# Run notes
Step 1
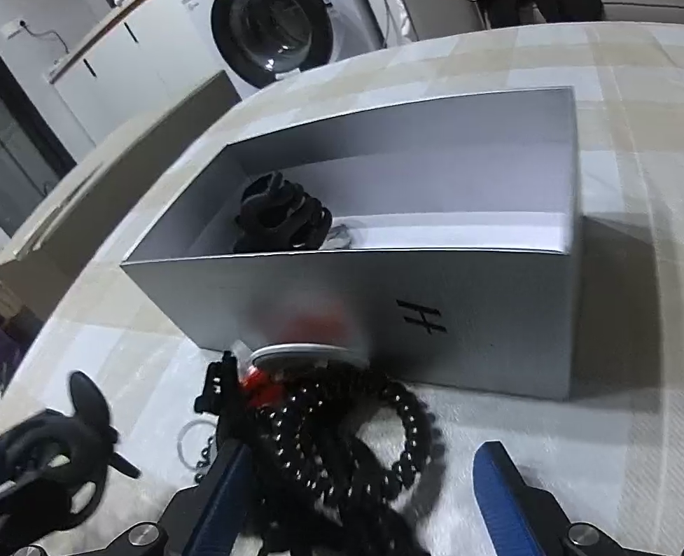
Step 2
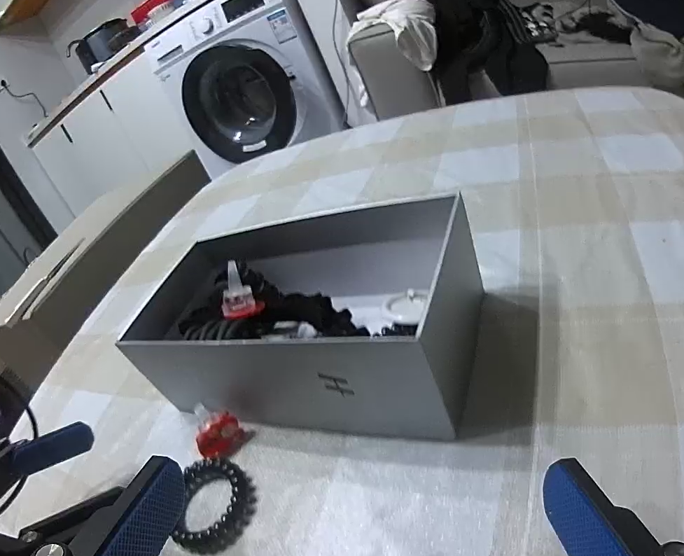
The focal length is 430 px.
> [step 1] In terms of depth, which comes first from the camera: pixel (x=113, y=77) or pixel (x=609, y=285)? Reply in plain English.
It's pixel (x=609, y=285).
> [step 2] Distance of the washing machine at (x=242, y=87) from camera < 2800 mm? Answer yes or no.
Yes.
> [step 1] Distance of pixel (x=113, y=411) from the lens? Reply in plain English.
It's roughly 213 mm from the lens.
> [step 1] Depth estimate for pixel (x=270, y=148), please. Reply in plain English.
The depth is 221 mm.
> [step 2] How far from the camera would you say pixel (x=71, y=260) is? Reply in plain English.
The camera is 525 mm from pixel (x=71, y=260).
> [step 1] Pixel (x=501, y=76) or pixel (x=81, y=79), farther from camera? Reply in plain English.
Pixel (x=81, y=79) is further.
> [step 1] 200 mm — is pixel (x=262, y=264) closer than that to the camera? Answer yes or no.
Yes.
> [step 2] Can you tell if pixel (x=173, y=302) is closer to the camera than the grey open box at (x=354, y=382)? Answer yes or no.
No.
